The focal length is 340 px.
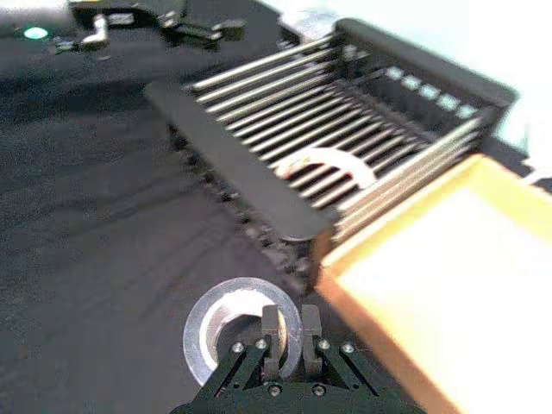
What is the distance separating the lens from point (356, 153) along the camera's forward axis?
36.3cm

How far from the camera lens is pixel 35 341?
243mm

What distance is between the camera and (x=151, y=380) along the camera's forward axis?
227 mm

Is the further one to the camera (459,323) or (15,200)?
(15,200)

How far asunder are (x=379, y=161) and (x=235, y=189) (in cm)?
19.9

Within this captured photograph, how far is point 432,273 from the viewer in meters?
0.279

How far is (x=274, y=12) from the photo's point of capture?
649 millimetres

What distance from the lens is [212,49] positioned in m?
0.328

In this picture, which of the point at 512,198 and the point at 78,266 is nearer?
the point at 78,266

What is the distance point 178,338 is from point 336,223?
0.463 feet

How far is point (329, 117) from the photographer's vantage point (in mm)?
403

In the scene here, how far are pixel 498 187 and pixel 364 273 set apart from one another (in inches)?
6.22

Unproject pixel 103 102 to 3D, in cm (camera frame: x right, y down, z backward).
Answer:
(-22.9, -14.3, -44.0)

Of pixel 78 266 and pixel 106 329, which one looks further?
pixel 78 266

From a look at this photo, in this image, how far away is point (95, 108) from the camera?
431 mm

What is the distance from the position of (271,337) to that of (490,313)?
0.630 feet

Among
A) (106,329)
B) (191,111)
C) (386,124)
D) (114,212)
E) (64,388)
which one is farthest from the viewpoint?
(386,124)

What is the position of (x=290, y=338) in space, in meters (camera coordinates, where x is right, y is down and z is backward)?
(0.006, 0.066, -0.177)

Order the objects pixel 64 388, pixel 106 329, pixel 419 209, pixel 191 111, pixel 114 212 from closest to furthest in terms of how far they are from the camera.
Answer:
1. pixel 64 388
2. pixel 106 329
3. pixel 191 111
4. pixel 419 209
5. pixel 114 212

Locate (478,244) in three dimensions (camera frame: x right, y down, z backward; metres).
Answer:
(0.177, 0.029, -0.298)

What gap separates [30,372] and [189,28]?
30.3 centimetres

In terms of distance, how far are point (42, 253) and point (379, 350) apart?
28.5 cm

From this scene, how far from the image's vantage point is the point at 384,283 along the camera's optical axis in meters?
0.273
